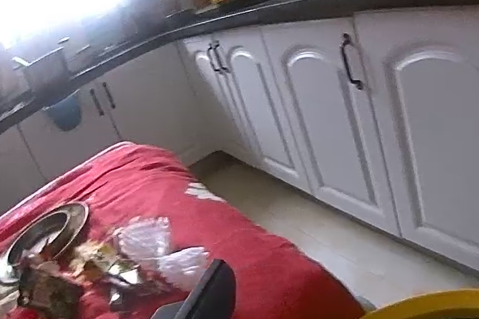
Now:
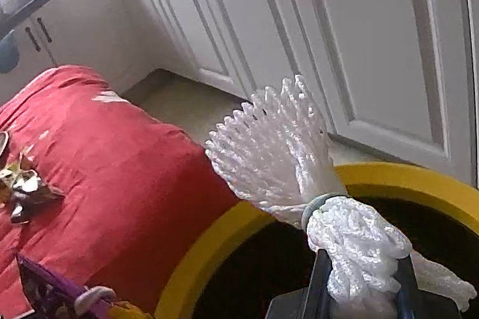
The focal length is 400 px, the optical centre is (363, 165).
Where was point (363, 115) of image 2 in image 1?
[431, 222]
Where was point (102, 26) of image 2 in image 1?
[167, 101]
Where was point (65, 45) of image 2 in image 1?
[128, 114]
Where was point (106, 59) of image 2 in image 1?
[168, 134]
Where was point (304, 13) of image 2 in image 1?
[382, 121]
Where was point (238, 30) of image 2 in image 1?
[311, 128]
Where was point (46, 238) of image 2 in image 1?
out of view
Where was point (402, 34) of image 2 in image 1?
out of view
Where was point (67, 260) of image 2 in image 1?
out of view
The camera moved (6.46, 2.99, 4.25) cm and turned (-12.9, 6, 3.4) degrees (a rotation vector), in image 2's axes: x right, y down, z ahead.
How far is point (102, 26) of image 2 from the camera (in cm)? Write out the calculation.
Same point in image 1: (167, 101)
Lens distortion: too large to triangulate
Depth by eye ≈ 142.0 cm
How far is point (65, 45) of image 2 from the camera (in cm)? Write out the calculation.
Same point in image 1: (128, 114)
Lens distortion: too large to triangulate
Depth by eye ≈ 131.3 cm
